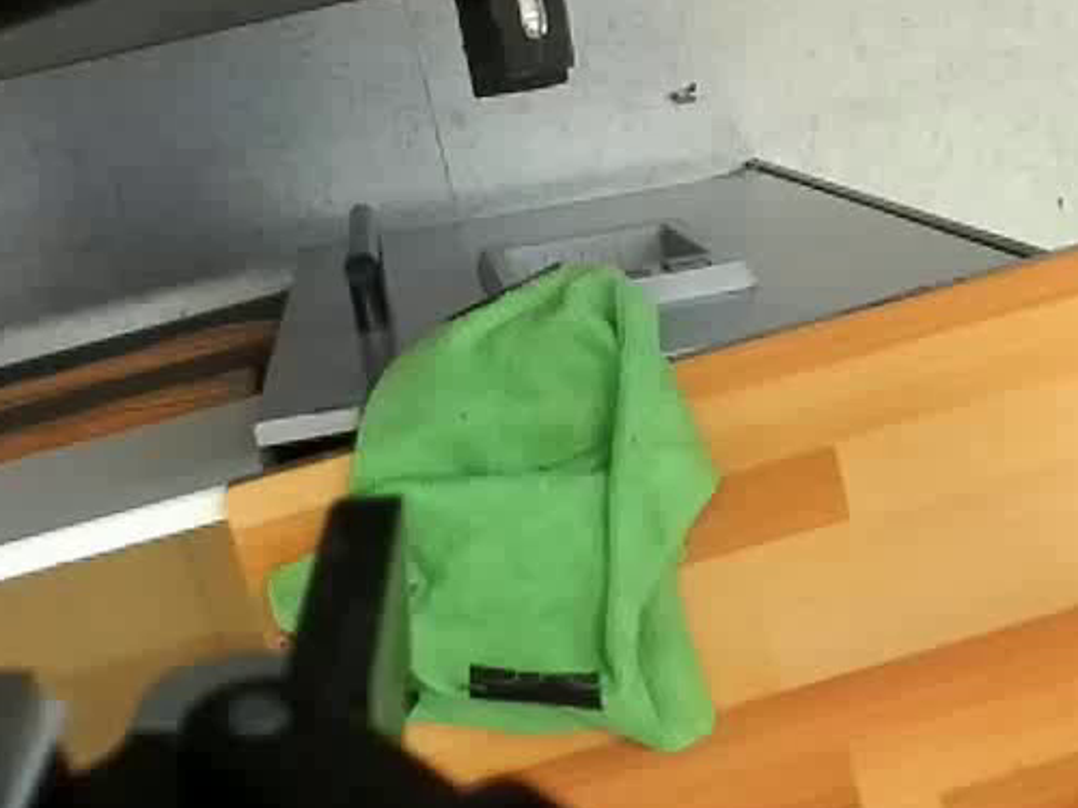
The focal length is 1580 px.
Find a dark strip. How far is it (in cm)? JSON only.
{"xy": [537, 686], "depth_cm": 56.2}
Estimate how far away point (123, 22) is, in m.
0.400
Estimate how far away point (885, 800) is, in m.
0.615
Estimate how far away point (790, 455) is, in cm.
58.4
